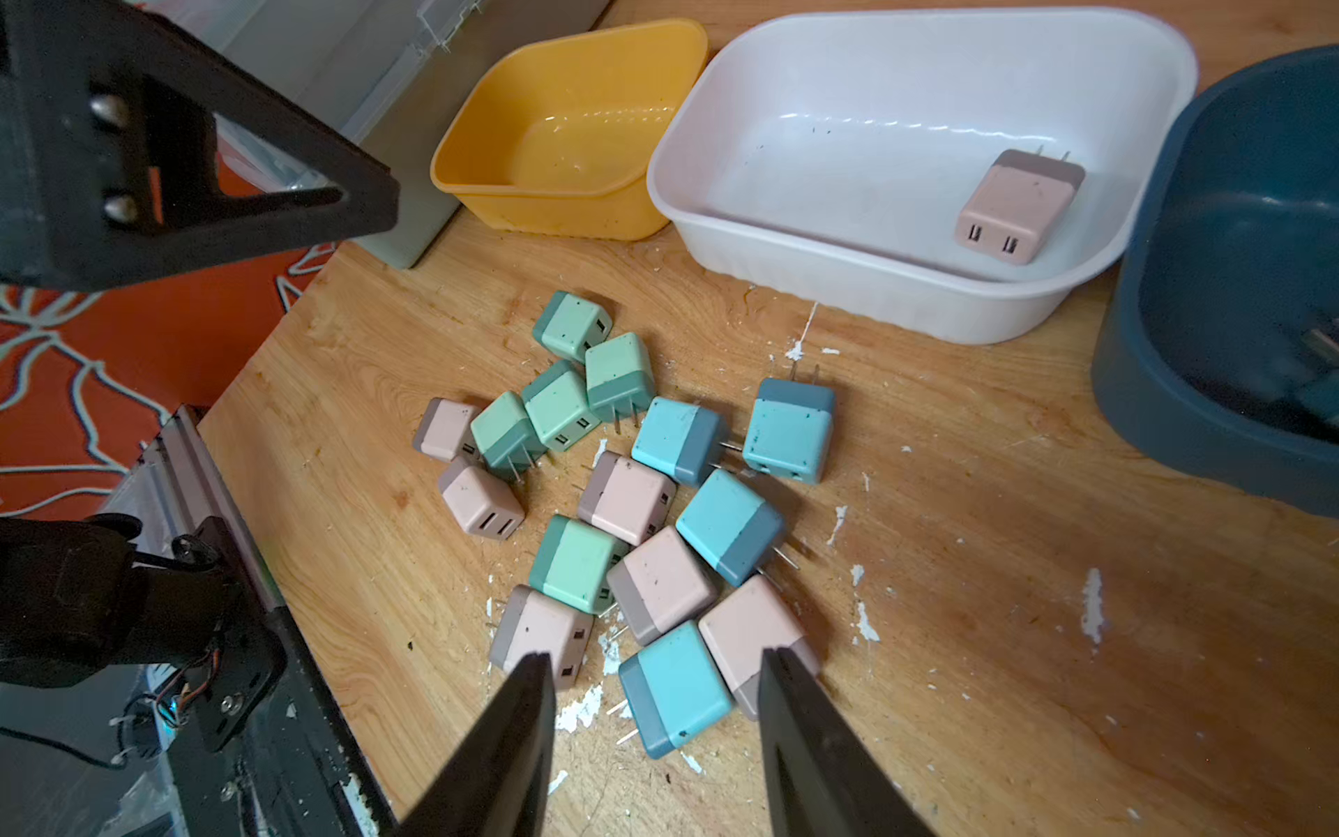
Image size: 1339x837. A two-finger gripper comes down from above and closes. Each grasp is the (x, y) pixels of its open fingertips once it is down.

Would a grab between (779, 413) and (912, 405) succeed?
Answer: No

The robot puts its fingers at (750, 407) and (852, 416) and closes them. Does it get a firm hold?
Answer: Yes

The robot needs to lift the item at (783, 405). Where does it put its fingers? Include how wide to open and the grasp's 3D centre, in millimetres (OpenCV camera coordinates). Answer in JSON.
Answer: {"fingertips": [[744, 421], [849, 450]], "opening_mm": 60, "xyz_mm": [79, 14, 266]}

